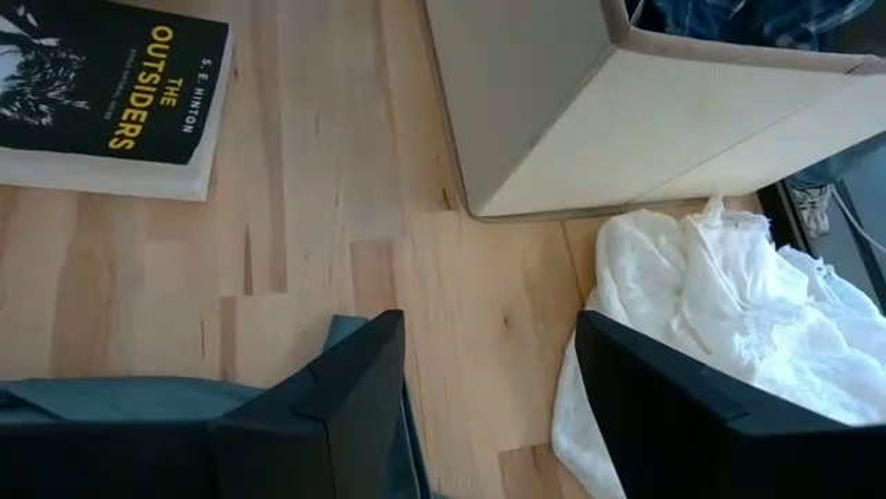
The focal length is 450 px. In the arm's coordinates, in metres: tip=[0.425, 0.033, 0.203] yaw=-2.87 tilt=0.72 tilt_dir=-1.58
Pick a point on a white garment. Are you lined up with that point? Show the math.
White garment: pixel (749, 305)
Going straight down, the gripper lands at: (391, 377)
Gap right in the picture ≈ 0.251 m
Gap up in the picture ≈ 0.052 m
Picture right, in the arm's axes = (cos(yaw), sin(yaw)) = (cos(-2.87), sin(-2.87)) = (-0.963, -0.268)
Picture up, in the arm's axes = (-sin(yaw), cos(yaw)) = (0.268, -0.963)
Move = gap right × picture right + gap up × picture up = 0.251 × (-0.963, -0.268) + 0.052 × (0.268, -0.963) = (-0.228, -0.117) m
Target = tip + move = (0.425, 0.033) + (-0.228, -0.117) = (0.197, -0.084) m
Distance to move = √((-0.228)² + (-0.117)²) = 0.256 m
Lined up (within 0.02 m)? 0.256 ≥ 0.02, so no
